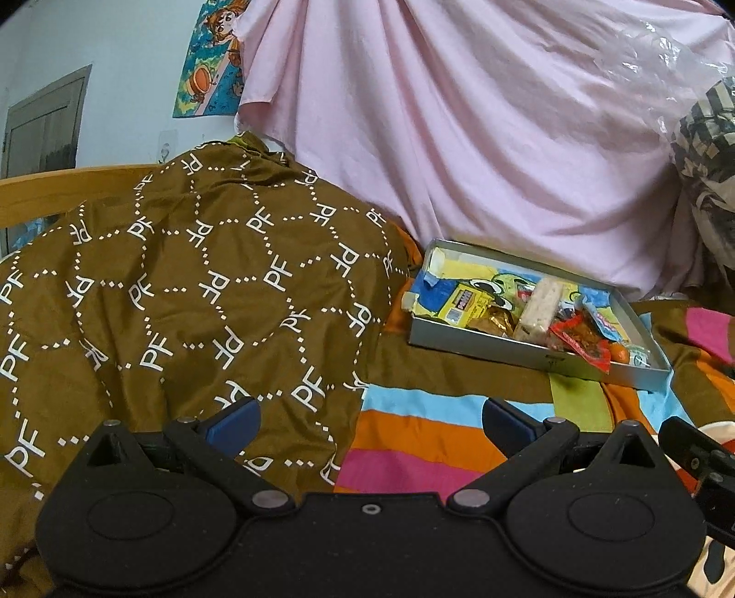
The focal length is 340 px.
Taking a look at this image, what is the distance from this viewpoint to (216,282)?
12.28 inches

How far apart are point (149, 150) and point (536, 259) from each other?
894 mm

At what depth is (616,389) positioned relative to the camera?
32.8 centimetres

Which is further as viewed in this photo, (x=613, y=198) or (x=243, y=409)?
(x=613, y=198)

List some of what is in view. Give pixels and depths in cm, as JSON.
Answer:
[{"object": "pink sheet", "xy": [460, 138], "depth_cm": 50.6}, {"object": "poster", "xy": [209, 60], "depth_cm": 55.7}]

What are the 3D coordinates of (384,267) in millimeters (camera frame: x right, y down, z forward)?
(15, -57, 398)

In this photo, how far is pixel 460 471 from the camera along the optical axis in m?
0.263

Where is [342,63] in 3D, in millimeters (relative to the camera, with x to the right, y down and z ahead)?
(-49, -428, 467)

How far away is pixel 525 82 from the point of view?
44.6 cm

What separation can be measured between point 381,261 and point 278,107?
0.407 metres

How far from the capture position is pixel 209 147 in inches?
15.46

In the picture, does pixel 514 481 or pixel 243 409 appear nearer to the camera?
pixel 514 481

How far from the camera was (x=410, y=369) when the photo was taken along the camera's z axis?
36.2 centimetres

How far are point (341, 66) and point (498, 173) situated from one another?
32.3 cm

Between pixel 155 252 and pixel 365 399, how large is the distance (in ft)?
0.835

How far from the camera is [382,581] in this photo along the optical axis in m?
0.040

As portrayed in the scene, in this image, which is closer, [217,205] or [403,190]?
[217,205]

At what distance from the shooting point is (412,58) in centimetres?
47.2
